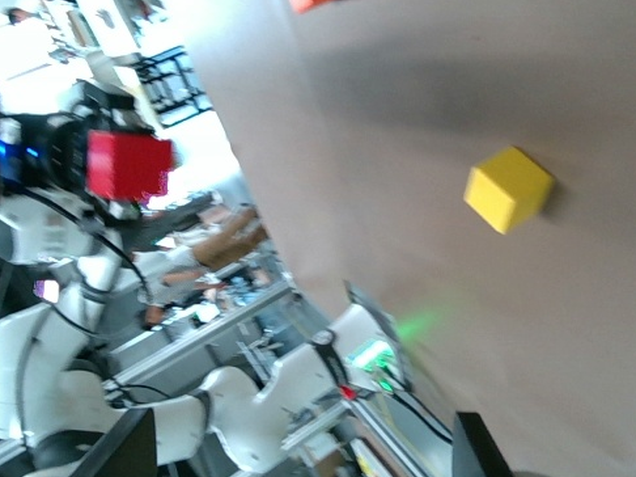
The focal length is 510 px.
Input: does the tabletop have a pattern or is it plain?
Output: plain, no pattern
Input: Quick one: depth of pixel [382, 266] (cm)?
Output: Somewhere near 89.2 cm.
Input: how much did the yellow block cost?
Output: the photo doesn't show what it cost, so i can't tell.
Input: Depth comparison between the red block located at [128, 168] and pixel [50, 315]: which is farther?
Output: Pixel [50, 315].
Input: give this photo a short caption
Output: robot arms at a table with colored blocks
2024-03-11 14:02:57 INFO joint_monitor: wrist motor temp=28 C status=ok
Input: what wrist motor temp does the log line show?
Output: the log line shows a wrist motor temp of 28 C.
